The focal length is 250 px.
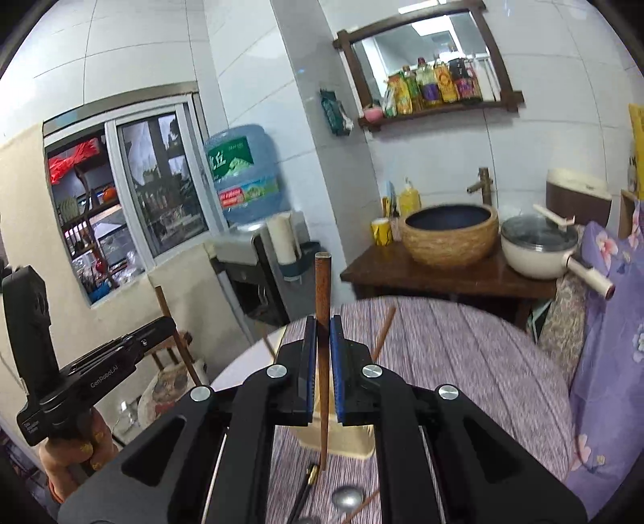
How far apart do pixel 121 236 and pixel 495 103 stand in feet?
5.414

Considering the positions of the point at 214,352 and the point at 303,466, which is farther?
the point at 214,352

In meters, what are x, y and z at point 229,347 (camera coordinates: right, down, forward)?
(-0.461, 0.432, 1.112)

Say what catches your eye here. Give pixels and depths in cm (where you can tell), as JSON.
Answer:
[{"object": "loose chopstick", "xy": [384, 331]}, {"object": "round table", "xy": [463, 355], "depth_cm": 42.6}, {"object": "metal spoon", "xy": [346, 498]}, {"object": "white lidded pot", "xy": [539, 246]}, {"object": "pale wooden holder", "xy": [338, 443], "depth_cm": 29.1}, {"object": "woven basin", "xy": [451, 234], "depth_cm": 65.9}]

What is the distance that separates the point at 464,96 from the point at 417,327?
82.1 centimetres

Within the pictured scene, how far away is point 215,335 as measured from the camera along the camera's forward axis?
41.56 inches

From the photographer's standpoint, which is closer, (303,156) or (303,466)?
(303,466)

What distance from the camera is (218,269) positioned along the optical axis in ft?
3.526

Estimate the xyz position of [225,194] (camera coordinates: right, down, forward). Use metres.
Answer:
(-0.372, -0.249, 0.872)

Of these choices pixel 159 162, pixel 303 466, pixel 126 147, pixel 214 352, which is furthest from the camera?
pixel 214 352

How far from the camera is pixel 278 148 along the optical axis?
3.070 feet

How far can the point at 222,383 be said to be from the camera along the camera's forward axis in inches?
20.81

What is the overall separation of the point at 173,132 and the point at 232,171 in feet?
1.551

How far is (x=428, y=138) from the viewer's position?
36.20 inches

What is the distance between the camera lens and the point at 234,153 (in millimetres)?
799

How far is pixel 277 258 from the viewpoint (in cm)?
89.7

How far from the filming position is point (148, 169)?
0.844 m

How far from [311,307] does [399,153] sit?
813 mm
